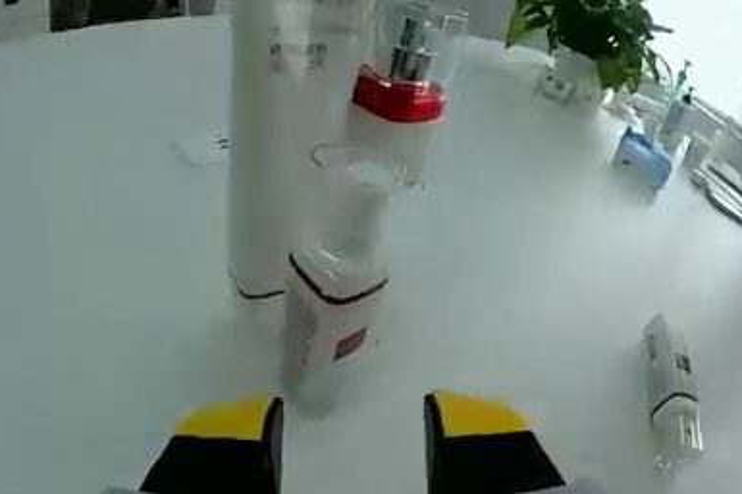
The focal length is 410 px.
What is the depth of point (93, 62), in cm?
47.8
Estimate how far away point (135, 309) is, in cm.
19.6
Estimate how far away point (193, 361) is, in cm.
18.1
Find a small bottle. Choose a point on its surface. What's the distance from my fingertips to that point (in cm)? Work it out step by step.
Where the fingertips would meet: at (340, 369), depth ~ 12.4 cm
Small bottle: at (336, 267), depth ~ 12.8 cm
Forward = object depth - fingertip depth = 12.8 - 12.4 = 0.4 cm
Right of the fingertips ~ -0.1 cm
Down from the fingertips ~ -3.3 cm
Distance = sqrt(forward**2 + right**2 + down**2) = sqrt(0.4**2 + (-0.1)**2 + (-3.3)**2) = 3.3 cm
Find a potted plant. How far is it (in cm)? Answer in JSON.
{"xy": [596, 26], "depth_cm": 69.4}
